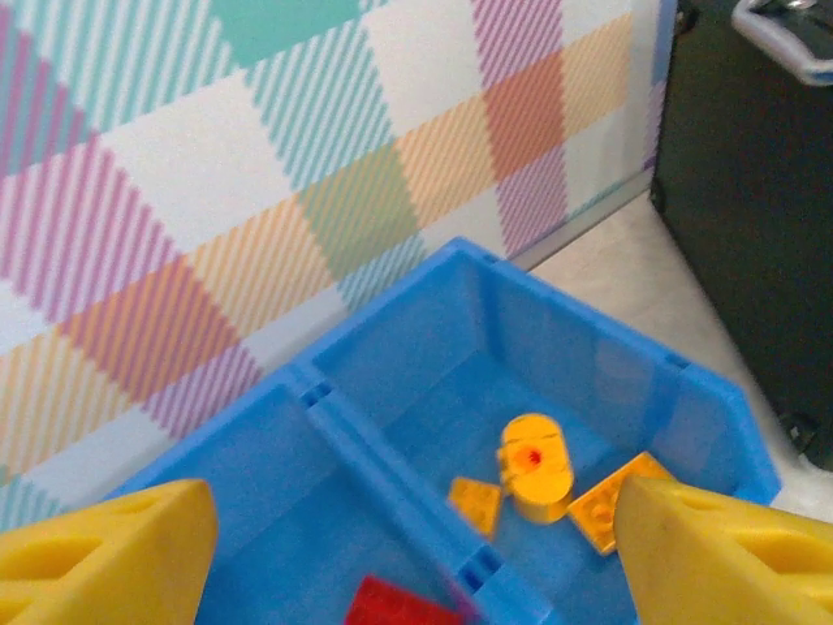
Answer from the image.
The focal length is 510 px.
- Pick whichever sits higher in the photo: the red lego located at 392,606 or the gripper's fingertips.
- the gripper's fingertips
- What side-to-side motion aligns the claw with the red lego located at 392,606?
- left by 10 millimeters
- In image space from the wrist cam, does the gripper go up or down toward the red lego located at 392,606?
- down
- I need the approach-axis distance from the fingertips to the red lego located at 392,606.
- 123 millimeters
